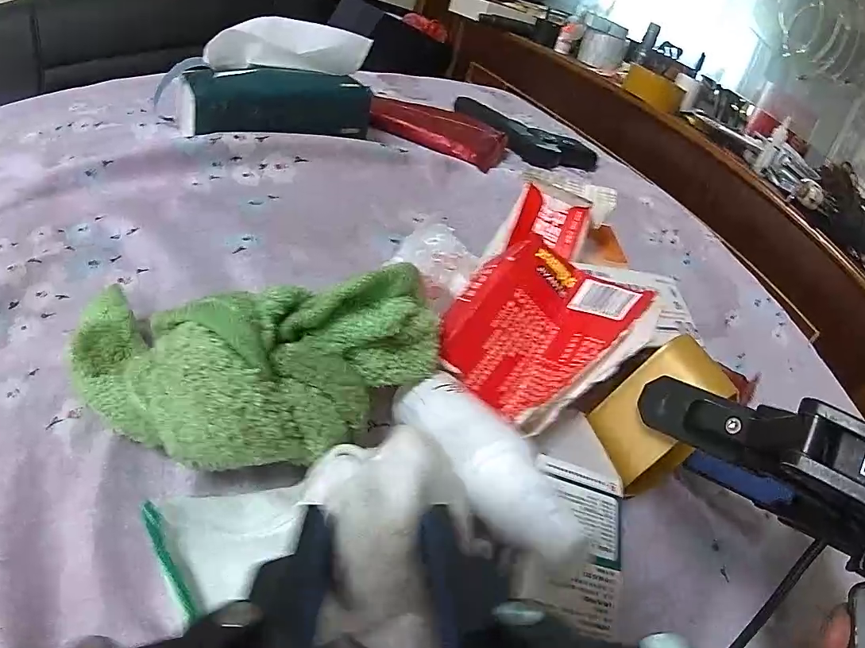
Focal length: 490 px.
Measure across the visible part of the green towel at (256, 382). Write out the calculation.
Actual size ~ 5.7 cm
Endpoints: (250, 292), (263, 466)
Size in pixels = sqrt((263 - 250)**2 + (466 - 292)**2) = 174 px
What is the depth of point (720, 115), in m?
0.617
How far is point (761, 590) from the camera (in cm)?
17.5
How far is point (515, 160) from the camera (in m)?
0.448
